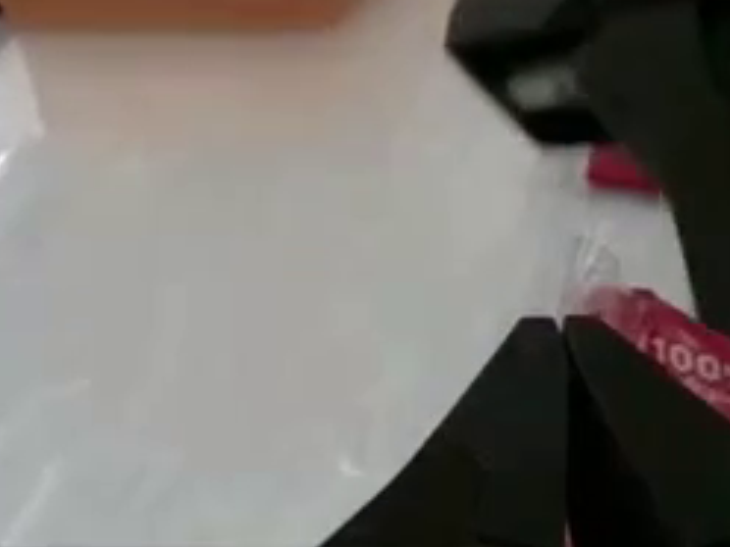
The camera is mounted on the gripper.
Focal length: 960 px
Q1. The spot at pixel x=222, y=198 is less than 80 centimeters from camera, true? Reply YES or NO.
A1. YES.

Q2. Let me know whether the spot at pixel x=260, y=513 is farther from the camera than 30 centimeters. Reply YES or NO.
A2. NO.

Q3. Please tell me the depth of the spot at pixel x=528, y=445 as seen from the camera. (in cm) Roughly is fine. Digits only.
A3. 7

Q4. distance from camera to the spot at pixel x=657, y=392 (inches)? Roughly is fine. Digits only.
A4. 3

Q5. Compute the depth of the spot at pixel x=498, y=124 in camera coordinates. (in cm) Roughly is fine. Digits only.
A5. 34

